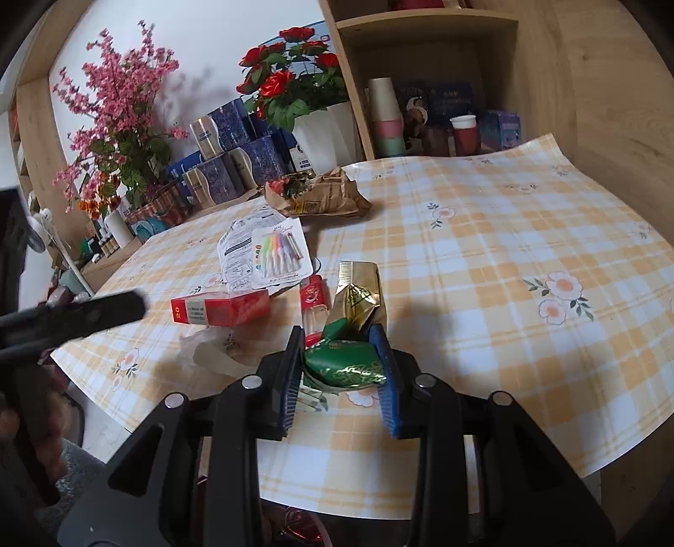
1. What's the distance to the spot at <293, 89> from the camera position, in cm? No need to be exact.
Estimated at 44 cm.
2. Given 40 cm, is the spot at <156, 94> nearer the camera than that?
Nope.
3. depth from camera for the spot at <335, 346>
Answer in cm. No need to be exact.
It's roughly 10 cm from the lens.
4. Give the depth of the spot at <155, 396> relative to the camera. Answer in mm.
Close to 185 mm.
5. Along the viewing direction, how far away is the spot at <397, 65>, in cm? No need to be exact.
Around 62 cm.
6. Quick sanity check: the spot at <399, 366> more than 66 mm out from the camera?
Yep.
